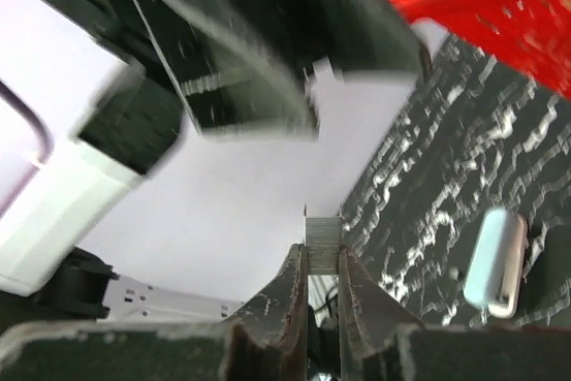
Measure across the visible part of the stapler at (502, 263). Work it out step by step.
Real size ≈ 5.0 cm
Opposite edges: (472, 258), (521, 266)
Size in the image = √((521 - 472)² + (266 - 258)²) = 50 px
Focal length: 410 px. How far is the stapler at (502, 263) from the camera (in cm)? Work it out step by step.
Depth = focal length · real size / size in the image = 410 · 5.0 / 50 = 41.0 cm
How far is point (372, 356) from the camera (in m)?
0.04
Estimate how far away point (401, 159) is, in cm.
66.1
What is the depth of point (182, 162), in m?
0.70
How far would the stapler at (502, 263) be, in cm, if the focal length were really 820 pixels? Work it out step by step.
Depth = focal length · real size / size in the image = 820 · 5.0 / 50 = 82.0 cm
